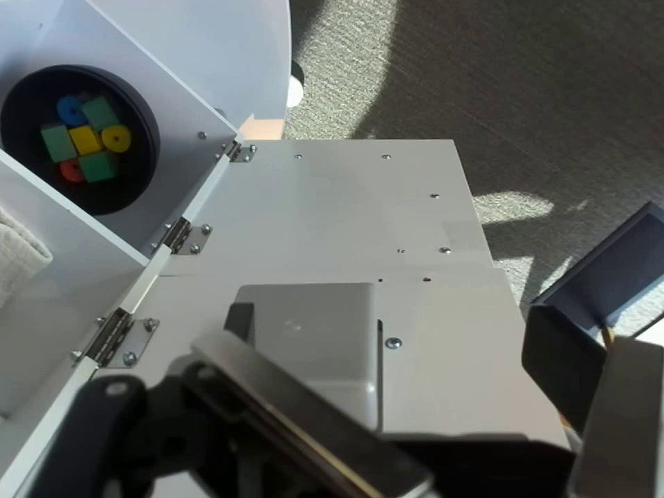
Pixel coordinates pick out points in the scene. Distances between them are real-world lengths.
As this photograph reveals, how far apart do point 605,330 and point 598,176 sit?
1.811 ft

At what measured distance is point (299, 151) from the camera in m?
0.584

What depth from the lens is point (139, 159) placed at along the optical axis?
0.594 meters

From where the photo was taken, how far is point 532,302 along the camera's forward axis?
1.694 meters

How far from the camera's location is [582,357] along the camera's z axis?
138 millimetres

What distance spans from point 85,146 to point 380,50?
0.919 m

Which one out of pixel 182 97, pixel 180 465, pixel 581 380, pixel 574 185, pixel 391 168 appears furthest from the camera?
pixel 574 185

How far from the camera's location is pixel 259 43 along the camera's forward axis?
2.046ft

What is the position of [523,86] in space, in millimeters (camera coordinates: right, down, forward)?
(485, -416, 1337)

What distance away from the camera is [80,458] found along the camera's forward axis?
79 millimetres

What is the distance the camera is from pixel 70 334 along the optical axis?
40.8 centimetres

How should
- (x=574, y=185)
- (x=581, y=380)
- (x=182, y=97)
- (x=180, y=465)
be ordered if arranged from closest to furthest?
1. (x=180, y=465)
2. (x=581, y=380)
3. (x=182, y=97)
4. (x=574, y=185)

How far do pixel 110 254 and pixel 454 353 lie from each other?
0.819ft

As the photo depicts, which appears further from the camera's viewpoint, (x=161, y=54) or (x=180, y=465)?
(x=161, y=54)

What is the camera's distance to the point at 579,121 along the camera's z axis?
4.509 feet

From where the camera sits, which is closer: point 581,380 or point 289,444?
point 289,444

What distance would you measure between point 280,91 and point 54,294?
0.388m

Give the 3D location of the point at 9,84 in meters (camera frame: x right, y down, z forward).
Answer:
(-0.362, -0.185, 0.546)

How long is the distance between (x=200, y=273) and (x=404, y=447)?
0.305 metres

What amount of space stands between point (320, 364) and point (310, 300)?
52 mm

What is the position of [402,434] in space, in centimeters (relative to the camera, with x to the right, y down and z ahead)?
(3.3, 8.8, 24.4)

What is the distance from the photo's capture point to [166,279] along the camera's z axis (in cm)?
37.0

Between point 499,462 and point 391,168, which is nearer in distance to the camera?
point 499,462
